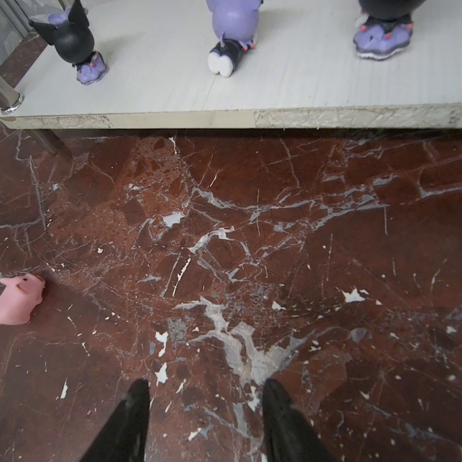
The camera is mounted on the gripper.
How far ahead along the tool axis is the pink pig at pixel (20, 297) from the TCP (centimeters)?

13 cm

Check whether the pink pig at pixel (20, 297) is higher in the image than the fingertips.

yes

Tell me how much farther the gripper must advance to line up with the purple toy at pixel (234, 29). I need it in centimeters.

18 cm

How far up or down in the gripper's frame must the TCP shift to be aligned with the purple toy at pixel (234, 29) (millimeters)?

up 129 mm

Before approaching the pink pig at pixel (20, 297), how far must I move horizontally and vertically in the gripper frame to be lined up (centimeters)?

left 16 cm, down 6 cm

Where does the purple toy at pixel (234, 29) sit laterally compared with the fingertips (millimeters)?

right 21 mm

